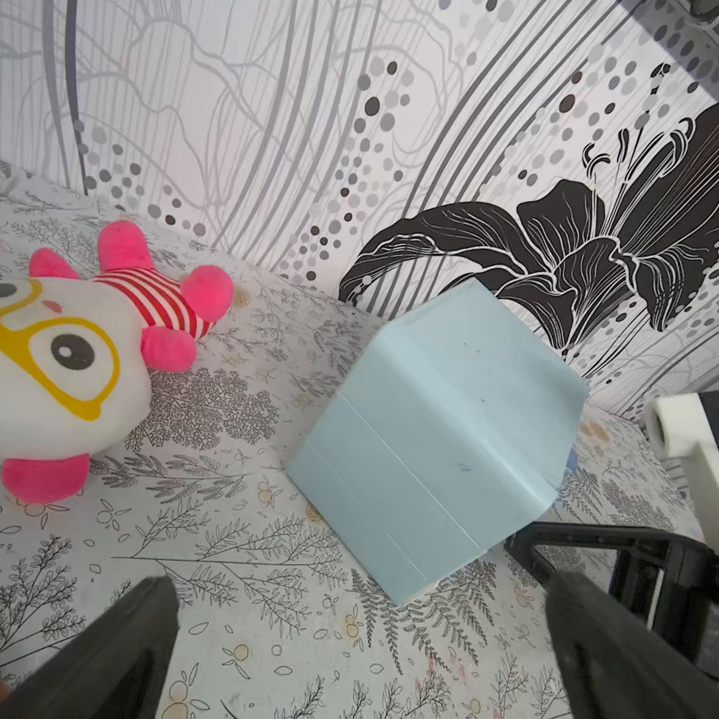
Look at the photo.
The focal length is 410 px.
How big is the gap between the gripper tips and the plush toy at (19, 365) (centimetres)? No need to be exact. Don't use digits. Twenty-two centimetres.
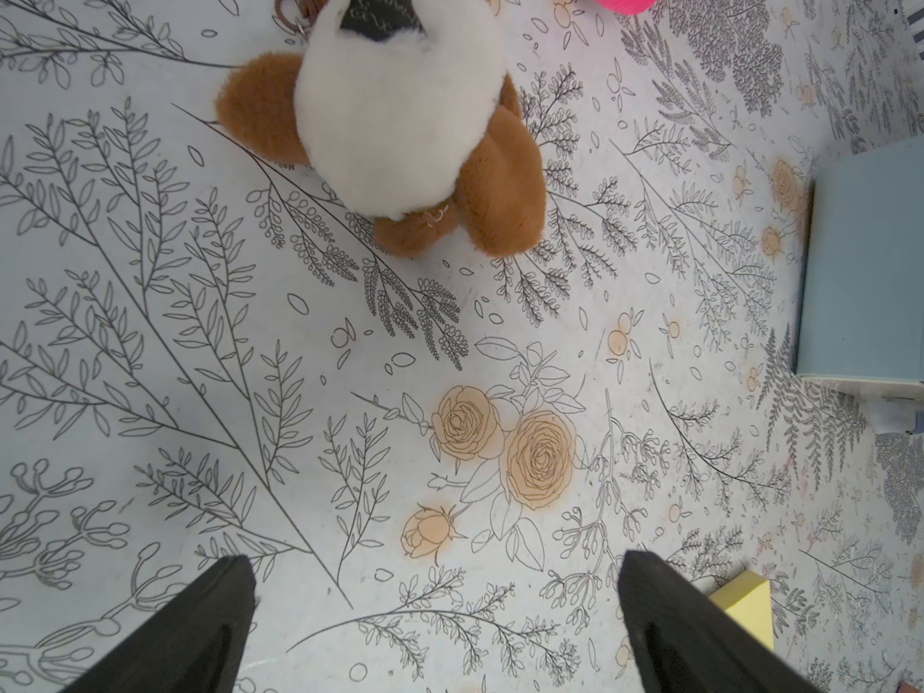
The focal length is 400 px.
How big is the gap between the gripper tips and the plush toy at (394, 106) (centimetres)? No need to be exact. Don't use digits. Eleven centimetres.
